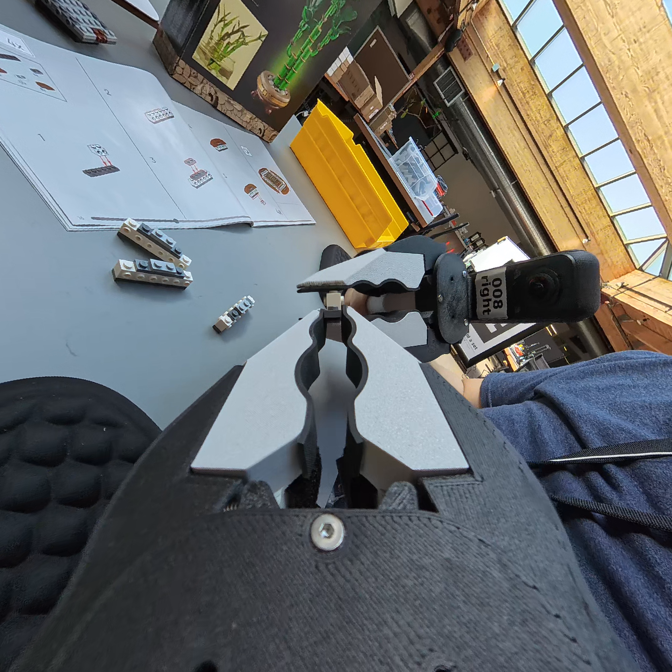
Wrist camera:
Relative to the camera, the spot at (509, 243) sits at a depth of 161 inches.
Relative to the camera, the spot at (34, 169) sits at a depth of 7 inches.
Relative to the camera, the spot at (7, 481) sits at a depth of 4 inches.
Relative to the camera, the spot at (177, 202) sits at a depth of 10 inches.
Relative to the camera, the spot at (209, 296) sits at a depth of 10 inches.
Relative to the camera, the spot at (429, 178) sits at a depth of 77 inches.
